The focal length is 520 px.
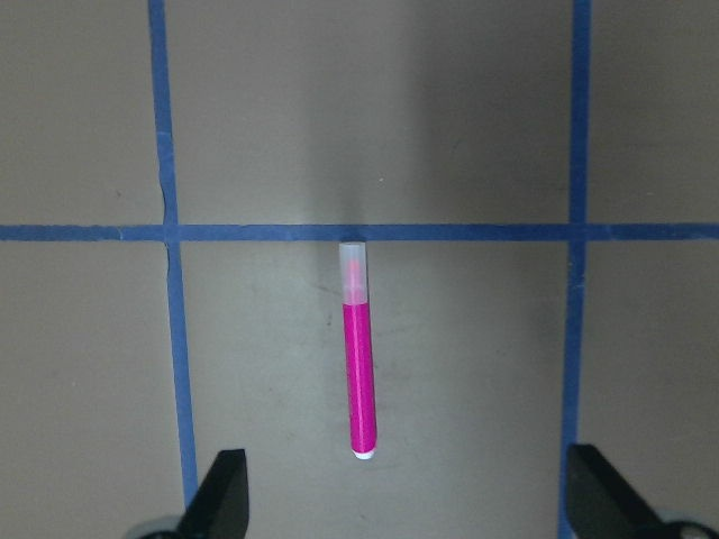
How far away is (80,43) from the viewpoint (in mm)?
290

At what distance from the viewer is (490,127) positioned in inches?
11.26

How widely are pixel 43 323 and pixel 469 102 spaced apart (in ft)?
0.939

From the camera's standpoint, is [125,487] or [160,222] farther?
[125,487]

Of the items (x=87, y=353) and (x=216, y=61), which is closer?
(x=216, y=61)

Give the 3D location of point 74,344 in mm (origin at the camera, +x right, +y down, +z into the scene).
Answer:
(-179, 47, 320)

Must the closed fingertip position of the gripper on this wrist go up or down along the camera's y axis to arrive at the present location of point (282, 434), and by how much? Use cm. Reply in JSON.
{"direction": "down", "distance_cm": 4.5}

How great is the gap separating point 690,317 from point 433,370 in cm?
15.0

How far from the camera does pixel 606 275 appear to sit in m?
0.296

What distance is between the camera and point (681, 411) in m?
0.306

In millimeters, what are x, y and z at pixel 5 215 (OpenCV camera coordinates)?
(-215, -32, 309)

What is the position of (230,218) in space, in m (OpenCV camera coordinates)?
(-0.078, -0.029, 0.302)

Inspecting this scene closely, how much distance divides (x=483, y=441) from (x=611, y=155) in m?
0.182

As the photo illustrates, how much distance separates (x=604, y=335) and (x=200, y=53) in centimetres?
28.0

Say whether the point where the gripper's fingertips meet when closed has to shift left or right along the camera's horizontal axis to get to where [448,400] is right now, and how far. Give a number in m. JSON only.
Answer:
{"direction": "right", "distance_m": 0.039}

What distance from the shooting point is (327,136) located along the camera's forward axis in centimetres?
29.2

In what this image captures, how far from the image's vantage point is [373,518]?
1.083 ft

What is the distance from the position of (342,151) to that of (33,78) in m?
0.181

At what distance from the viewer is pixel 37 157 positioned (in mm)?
302

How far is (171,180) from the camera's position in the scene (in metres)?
0.299

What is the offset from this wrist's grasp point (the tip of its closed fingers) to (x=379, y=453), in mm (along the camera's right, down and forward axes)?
(-3, 56, 162)

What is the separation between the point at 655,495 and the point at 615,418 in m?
0.058

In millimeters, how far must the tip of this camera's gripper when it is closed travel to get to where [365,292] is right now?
139

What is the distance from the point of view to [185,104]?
29.3cm
